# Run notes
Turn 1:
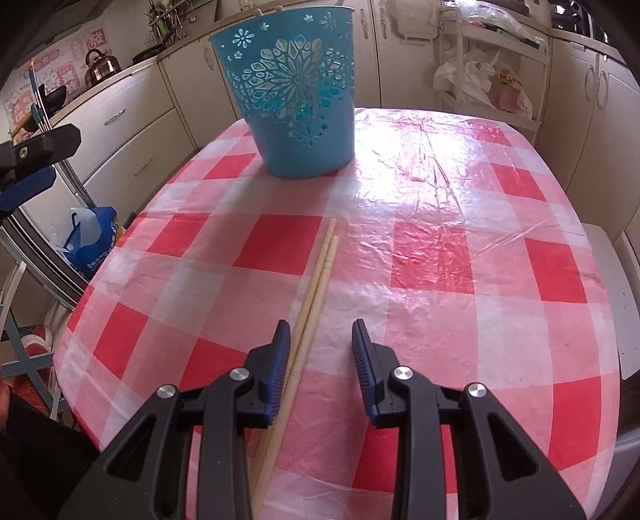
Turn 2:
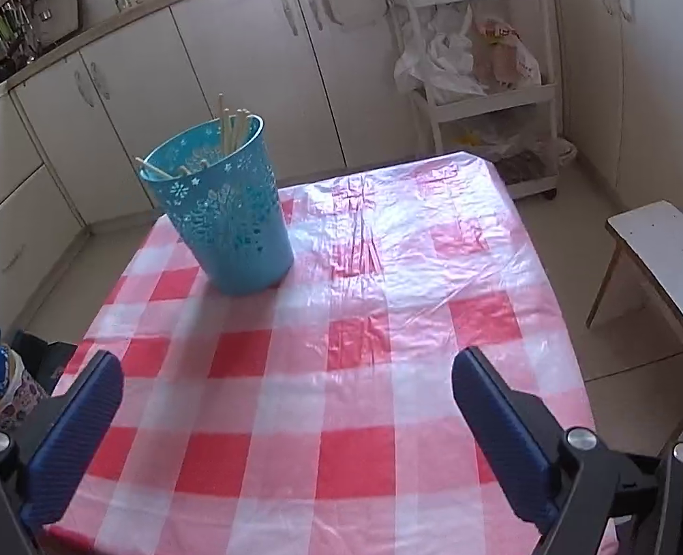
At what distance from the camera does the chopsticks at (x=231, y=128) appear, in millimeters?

approximately 413 mm

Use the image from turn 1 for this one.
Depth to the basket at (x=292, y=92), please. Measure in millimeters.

approximately 150 mm

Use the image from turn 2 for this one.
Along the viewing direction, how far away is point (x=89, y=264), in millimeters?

approximately 1410 mm

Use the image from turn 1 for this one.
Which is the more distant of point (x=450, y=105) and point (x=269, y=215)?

point (x=450, y=105)

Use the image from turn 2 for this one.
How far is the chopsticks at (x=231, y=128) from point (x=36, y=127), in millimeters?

approximately 1354 mm

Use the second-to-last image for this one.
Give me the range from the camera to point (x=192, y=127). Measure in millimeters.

approximately 1150 mm

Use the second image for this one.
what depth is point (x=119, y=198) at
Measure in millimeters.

approximately 1432 mm

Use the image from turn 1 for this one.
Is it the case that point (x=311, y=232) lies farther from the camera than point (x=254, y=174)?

nope

